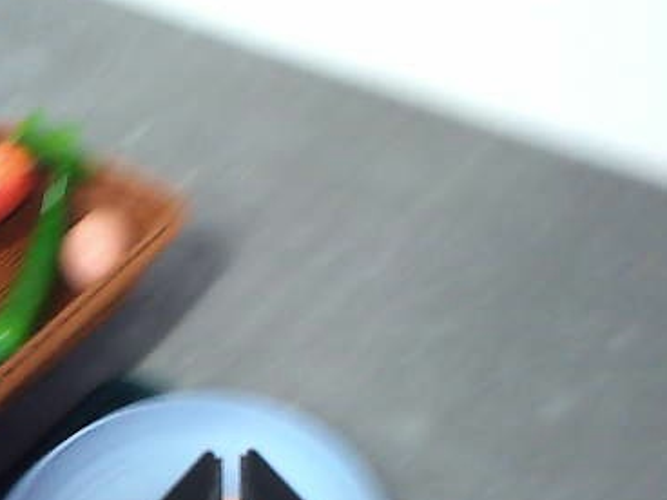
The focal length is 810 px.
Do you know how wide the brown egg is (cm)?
5.8 cm
